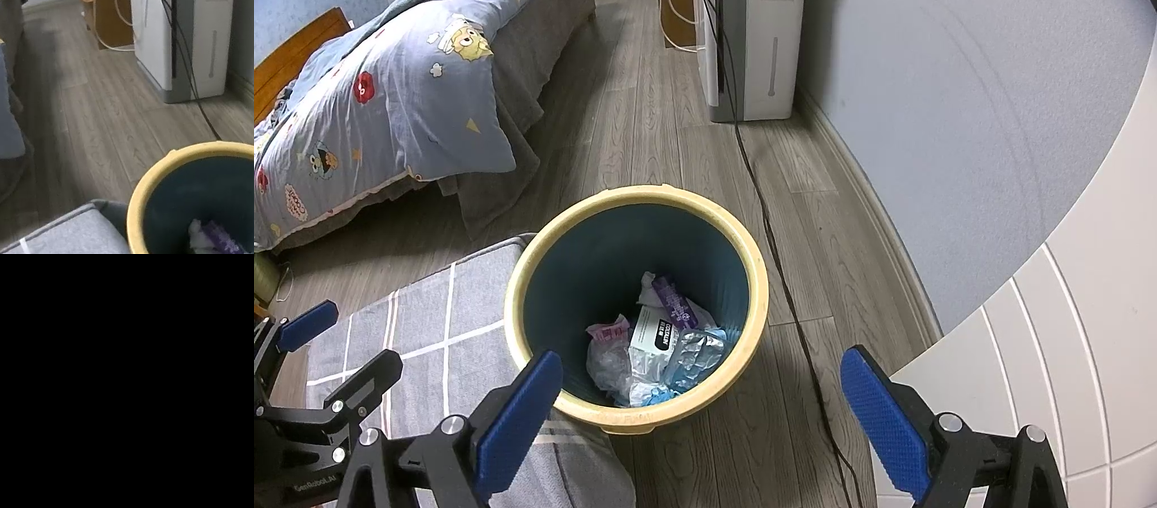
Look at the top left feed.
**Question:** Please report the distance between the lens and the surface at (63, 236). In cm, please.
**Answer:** 33 cm

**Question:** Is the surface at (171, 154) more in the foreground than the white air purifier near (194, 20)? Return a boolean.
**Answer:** true

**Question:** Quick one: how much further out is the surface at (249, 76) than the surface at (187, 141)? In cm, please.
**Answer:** 12 cm

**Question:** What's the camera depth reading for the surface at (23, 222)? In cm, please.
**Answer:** 64 cm

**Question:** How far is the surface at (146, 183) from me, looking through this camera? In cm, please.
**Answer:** 35 cm

